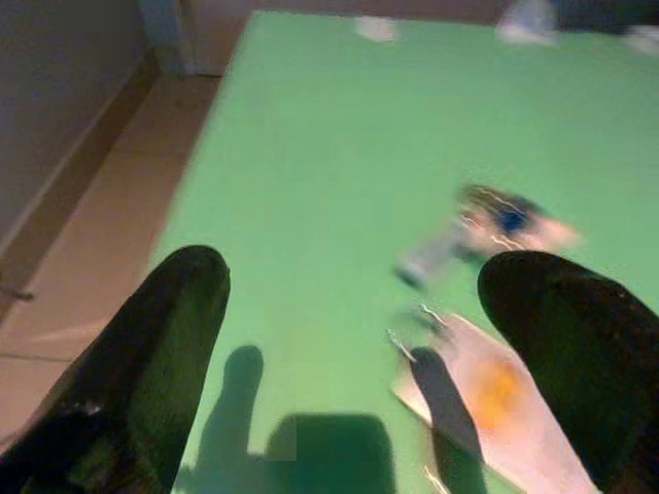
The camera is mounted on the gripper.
does the camera sit more than 30in from point (487, 107)
No.
What distance is point (333, 35) from the camera at?
14.9in.
Which is at a greater distance from the camera, point (365, 378) or point (488, 105)?
Point (488, 105).
Of point (386, 391) and point (217, 315), is the latter farther from the camera?
No.
How far apart, point to point, are point (217, 315) and point (487, 107)?
11.3in.
From the camera, how far is point (169, 475)?
2.7in.
